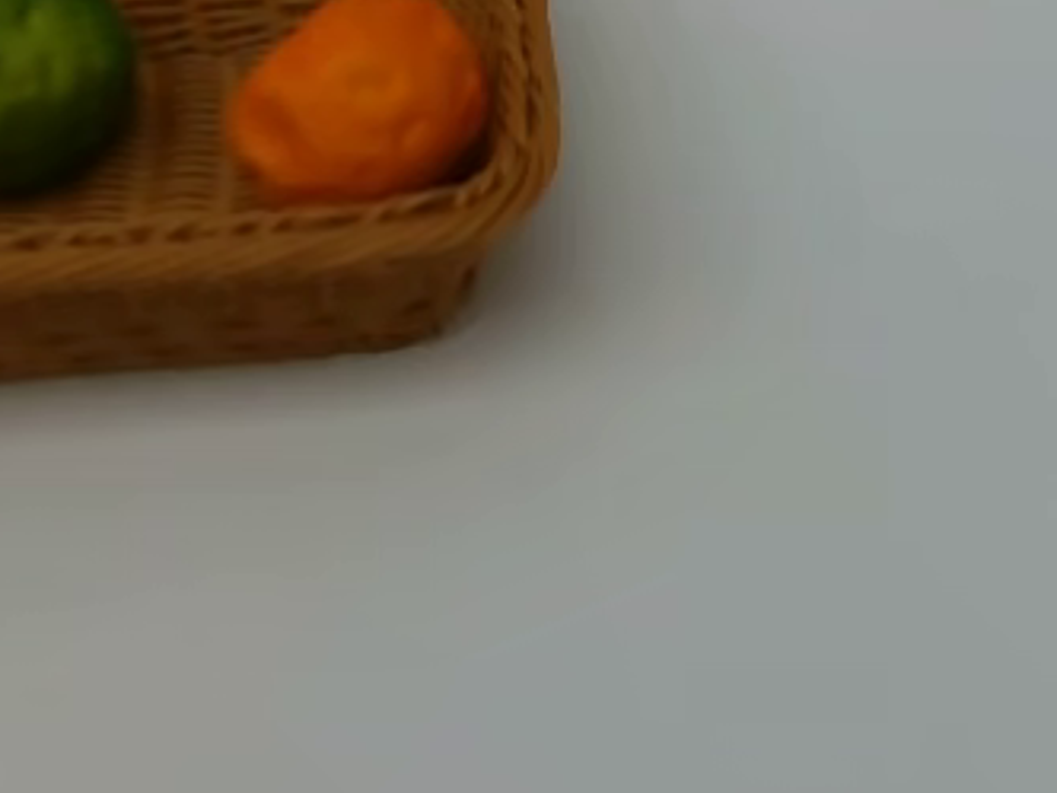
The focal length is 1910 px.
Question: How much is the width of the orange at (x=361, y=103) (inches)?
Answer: approx. 2.8 in

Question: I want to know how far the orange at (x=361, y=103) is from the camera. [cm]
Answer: approx. 51.4 cm

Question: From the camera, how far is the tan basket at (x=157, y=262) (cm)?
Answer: approx. 48.6 cm

